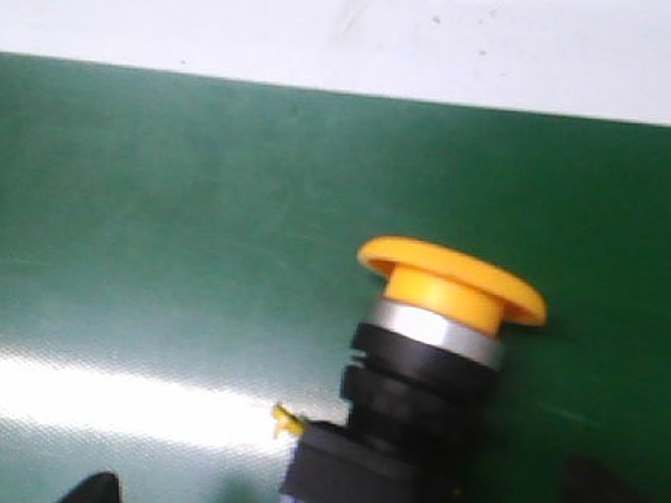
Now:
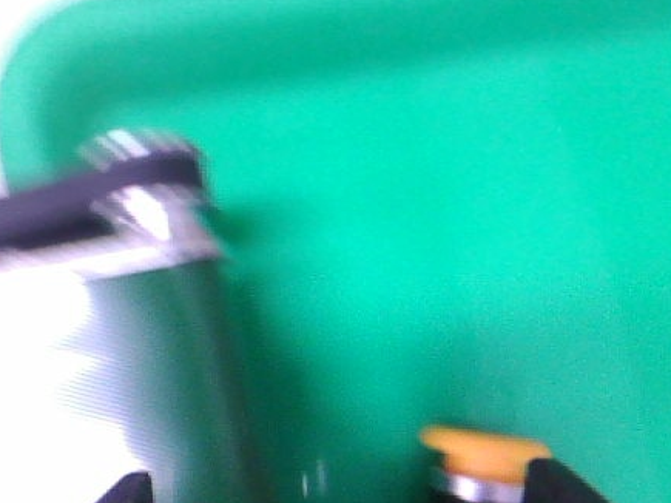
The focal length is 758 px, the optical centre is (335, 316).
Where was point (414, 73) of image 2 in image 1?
out of view
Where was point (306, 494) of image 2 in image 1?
out of view
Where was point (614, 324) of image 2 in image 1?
out of view
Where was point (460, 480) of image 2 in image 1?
moved
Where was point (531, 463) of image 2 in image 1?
on the gripper
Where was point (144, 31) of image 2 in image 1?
out of view
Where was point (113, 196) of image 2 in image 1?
out of view
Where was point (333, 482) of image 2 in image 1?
out of view
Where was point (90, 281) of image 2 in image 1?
out of view
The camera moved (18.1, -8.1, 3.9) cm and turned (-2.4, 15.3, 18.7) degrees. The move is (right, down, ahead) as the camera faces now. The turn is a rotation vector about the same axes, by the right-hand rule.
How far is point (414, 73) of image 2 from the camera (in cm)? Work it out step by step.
Match in image 1: out of view, so can't triangulate
Depth by eye ≈ 25.5 cm
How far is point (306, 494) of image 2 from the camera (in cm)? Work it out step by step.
Match in image 1: out of view, so can't triangulate
Depth by eye ≈ 23.5 cm
